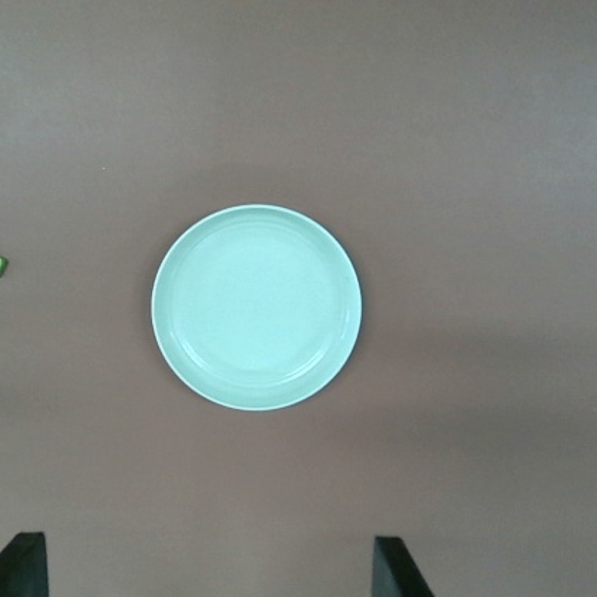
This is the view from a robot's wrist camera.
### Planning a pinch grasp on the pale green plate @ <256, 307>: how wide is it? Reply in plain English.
Maybe 20.0 cm.

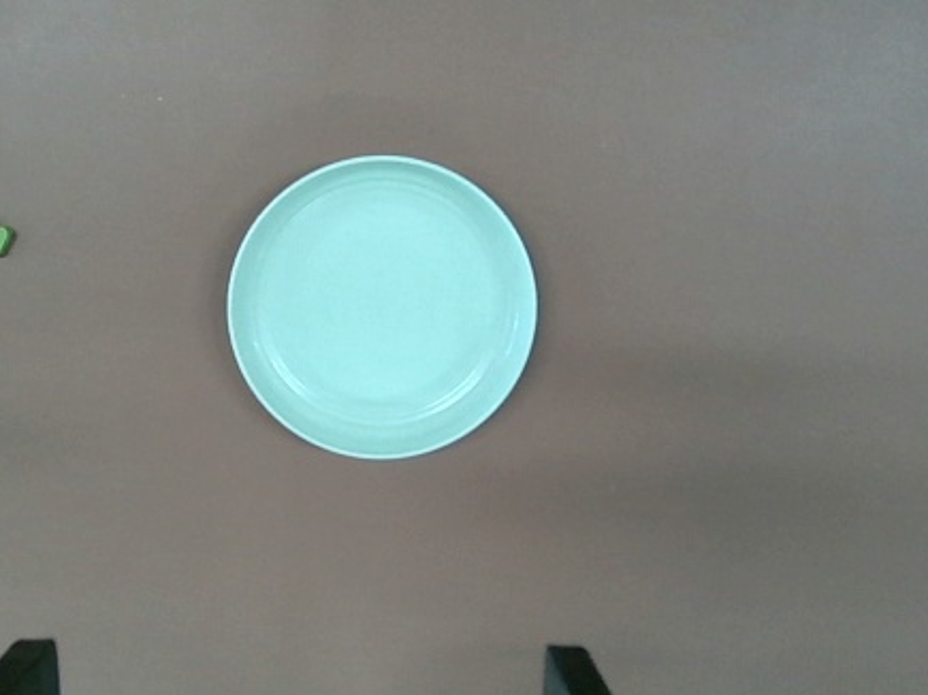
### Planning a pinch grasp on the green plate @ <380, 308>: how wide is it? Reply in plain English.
Maybe 20.0 cm.

